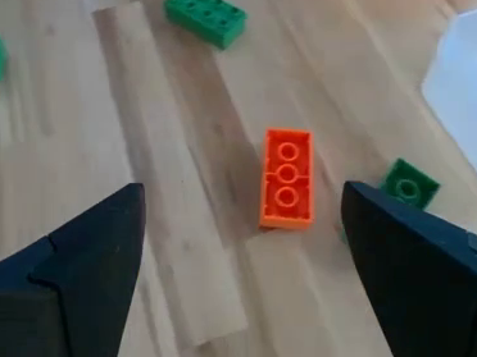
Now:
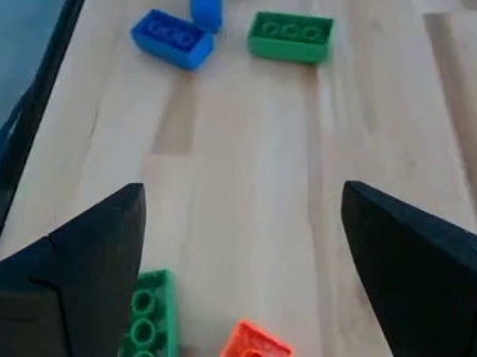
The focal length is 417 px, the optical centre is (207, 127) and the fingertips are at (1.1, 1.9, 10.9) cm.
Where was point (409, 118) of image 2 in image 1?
[81, 114]
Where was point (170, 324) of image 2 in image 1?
out of view
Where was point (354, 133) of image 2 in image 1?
[32, 142]
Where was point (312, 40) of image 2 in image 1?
out of view
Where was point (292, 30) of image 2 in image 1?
out of view
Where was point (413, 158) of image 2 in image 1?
[86, 150]
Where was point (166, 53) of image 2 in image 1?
out of view
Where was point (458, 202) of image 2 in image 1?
[122, 178]
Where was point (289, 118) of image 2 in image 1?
out of view
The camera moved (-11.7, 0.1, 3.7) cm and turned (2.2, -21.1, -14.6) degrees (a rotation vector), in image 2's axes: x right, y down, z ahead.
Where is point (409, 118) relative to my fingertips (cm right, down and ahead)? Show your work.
In image 1: (81, 114)
Lens distortion: small
Without the rotation = (81, 114) rotated by (-2.2, 21.1, 14.6) degrees = (242, 119)
Parallax in x = 242 − 409 = -167 px
Pixels from centre = 242 − 207 = 35 px
Depth = (focal length × move right − pixels from centre × move ahead) / parallax = (417 × (-11.7) − 35 × 3.7) / (-167) = (-4878.9 − 129.5) / (-167) = -5008.4 / (-167) = 30.0 cm
Right of the camera = (x − centre x) × depth / focal length = (409 − 207) × 30.0 / 417 = 14.5 cm
Down from the camera = (y − centre y) × depth / focal length = (118 − 127) × 30.0 / 417 = -0.6 cm
Offset = (right, down, depth) − fingertips = (14.5, -0.6, 30.0) − (1.1, 1.9, 10.9) = (13.4, -2.5, 19.1) cm
Between the fingers? no
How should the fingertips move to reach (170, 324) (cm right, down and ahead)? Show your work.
In image 1: out of view, so can't triangulate
Estimated depth ≈ 22.6 cm
Right of the camera ≈ -2.1 cm
Down from the camera ≈ 10.8 cm
Offset = (right, down, depth) − fingertips = (-2.1, 10.8, 22.6) − (1.1, 1.9, 10.9) = (-3.2, 8.9, 11.7) cm
Between the fingers? no
